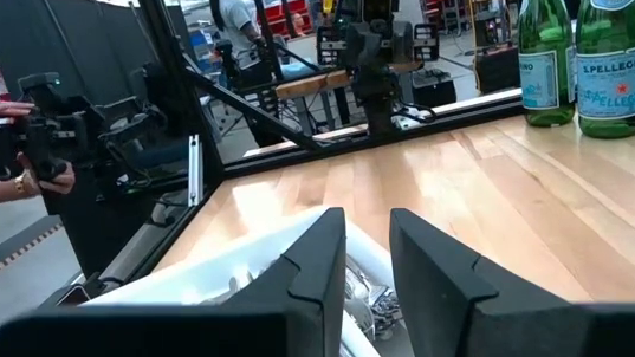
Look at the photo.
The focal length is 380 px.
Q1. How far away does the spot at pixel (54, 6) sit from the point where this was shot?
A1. Approximately 2.41 meters.

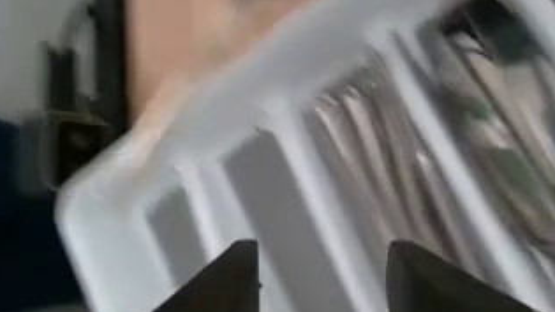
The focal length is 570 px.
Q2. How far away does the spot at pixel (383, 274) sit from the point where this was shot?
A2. Approximately 0.25 meters.

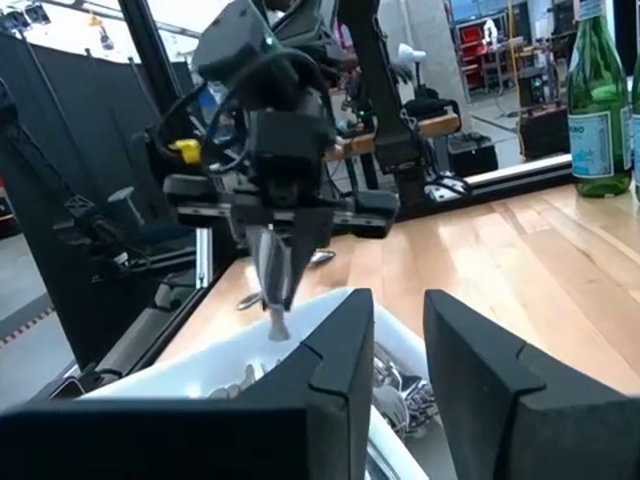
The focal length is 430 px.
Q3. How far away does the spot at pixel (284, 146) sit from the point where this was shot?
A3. Approximately 0.32 meters.

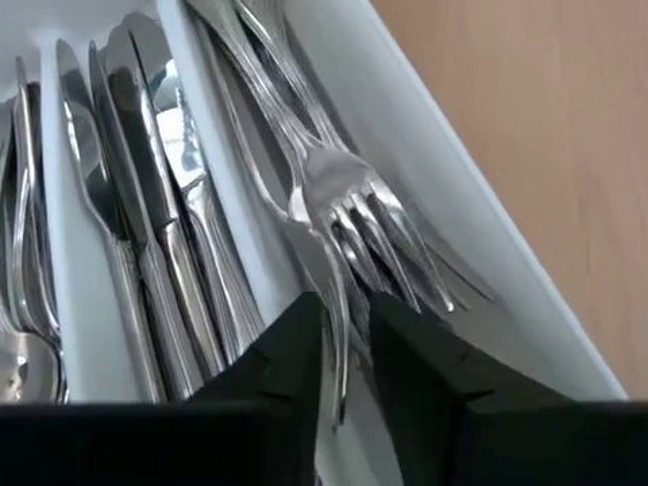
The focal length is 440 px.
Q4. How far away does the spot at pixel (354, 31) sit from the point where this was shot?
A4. Approximately 0.13 meters.

